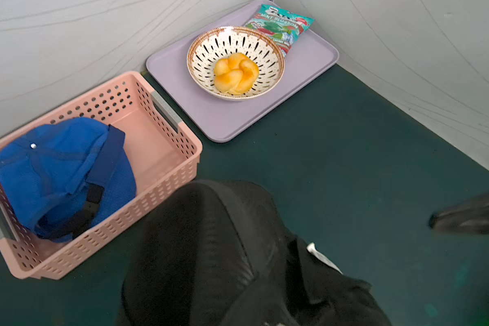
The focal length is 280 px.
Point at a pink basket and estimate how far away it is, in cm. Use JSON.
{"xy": [169, 130], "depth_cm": 47.6}
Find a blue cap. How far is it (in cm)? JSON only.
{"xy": [63, 172], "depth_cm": 41.5}
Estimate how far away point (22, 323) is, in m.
0.38
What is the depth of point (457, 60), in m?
0.49
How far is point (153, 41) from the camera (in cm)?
58.4
